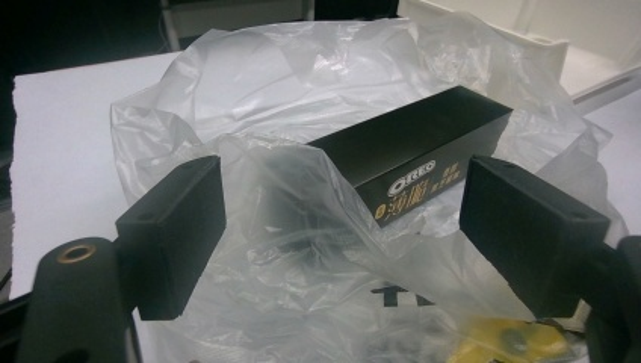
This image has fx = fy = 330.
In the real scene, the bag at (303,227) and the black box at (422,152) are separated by 3.7 inches, point to point.
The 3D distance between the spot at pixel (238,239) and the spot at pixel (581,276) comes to 4.8 inches.
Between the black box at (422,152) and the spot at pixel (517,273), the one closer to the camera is the spot at pixel (517,273).
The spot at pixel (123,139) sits 6.2 inches from the camera.
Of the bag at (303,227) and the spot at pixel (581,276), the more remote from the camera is the bag at (303,227).
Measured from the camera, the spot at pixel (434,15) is 14.5 inches away.
